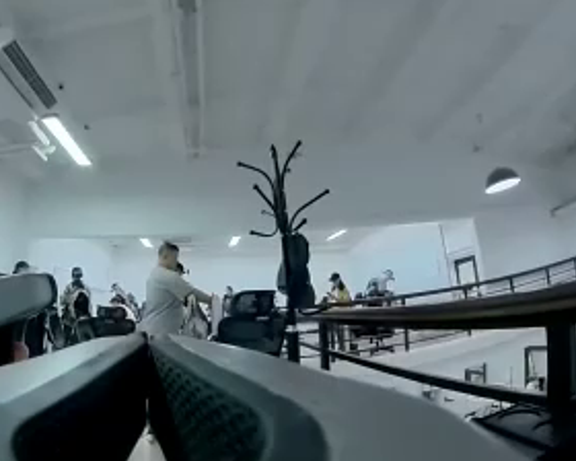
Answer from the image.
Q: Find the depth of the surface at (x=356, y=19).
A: 3.56 meters.
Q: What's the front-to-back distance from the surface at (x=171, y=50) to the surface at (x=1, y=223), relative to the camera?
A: 0.85 meters.
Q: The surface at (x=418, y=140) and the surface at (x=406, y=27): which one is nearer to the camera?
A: The surface at (x=406, y=27).
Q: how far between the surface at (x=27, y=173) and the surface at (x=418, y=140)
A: 8.01 meters.
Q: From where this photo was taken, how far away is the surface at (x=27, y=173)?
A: 4.42 meters.
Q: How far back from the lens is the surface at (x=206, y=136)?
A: 5.30 meters.
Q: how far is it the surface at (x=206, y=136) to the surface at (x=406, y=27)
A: 3.54 meters.
